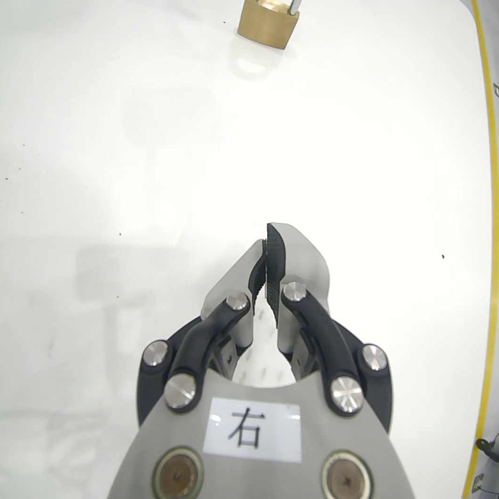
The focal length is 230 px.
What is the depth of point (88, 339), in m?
0.137
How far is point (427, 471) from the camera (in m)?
0.206
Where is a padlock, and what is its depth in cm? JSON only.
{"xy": [266, 25], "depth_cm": 17.8}
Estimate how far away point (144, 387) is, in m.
0.061
